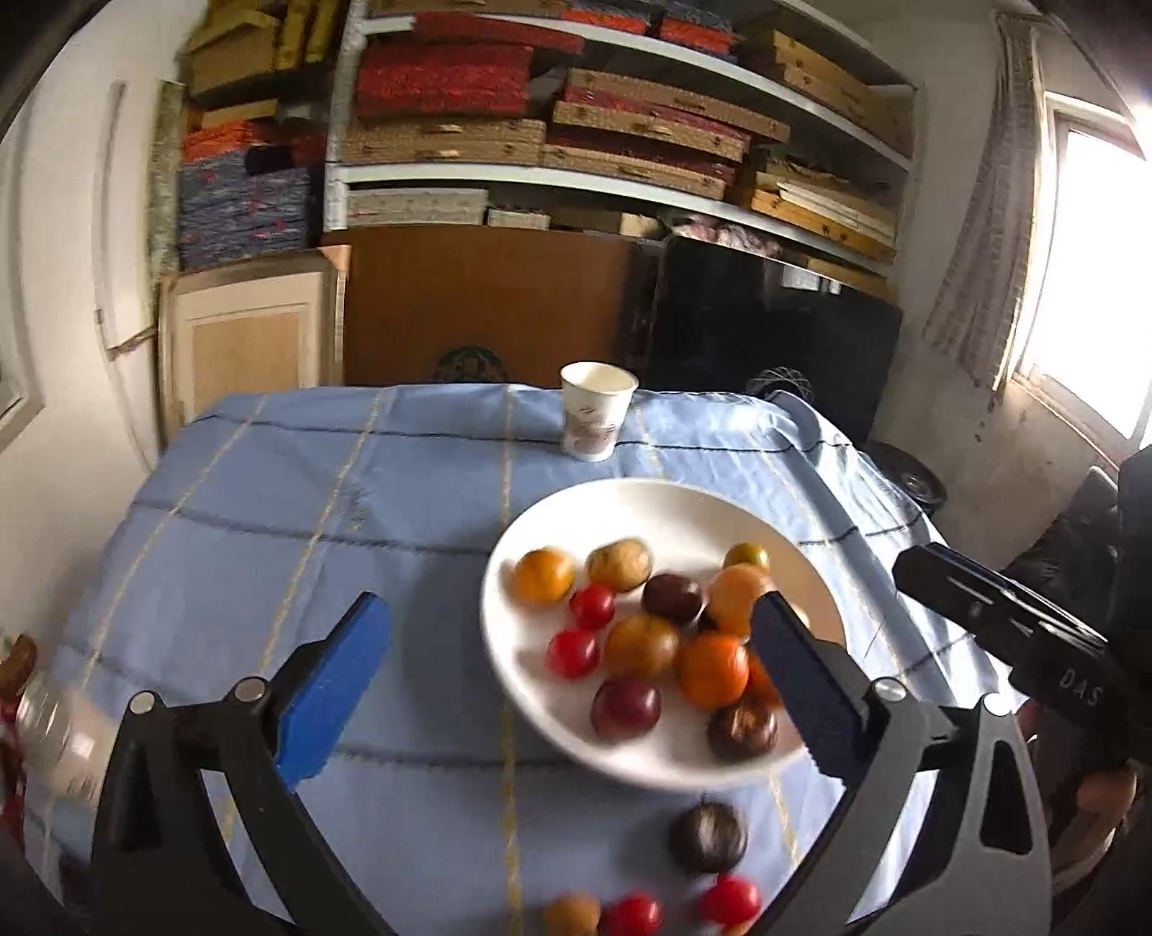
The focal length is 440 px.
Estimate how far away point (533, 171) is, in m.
0.979
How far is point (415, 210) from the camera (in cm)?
101.5
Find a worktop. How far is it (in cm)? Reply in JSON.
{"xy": [289, 519], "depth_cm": 32.1}
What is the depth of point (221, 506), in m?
0.311
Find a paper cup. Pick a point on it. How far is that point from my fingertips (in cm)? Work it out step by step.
Where the fingertips would meet: at (568, 589), depth ~ 13.1 cm
Paper cup: at (596, 420), depth ~ 42.8 cm
Ahead = object depth - fingertip depth = 42.8 - 13.1 = 29.7 cm
Right of the fingertips ~ 2.6 cm
Down from the fingertips ~ -8.7 cm
Total distance = sqrt(ahead**2 + right**2 + down**2) = sqrt(29.7**2 + 2.6**2 + (-8.7)**2) = 31.1 cm
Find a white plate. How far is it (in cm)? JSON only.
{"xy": [649, 505], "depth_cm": 37.3}
